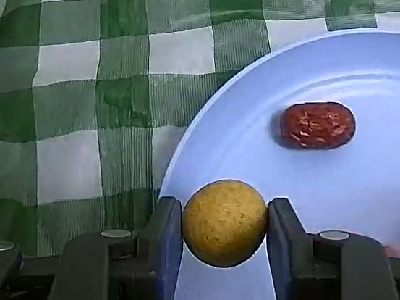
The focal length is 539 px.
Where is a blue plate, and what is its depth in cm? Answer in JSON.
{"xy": [396, 89], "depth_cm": 24.9}
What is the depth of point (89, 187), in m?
0.230
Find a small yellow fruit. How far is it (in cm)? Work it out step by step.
Location: (225, 222)
Endpoints: (225, 180), (225, 267)
Apparent size = 267 - 180 = 87 px
Real size ≈ 2.4 cm
Depth = focal length * real size / apparent size = 539 * 2.4 / 87 = 14.9 cm
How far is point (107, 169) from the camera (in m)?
0.234
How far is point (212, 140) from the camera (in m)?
0.225
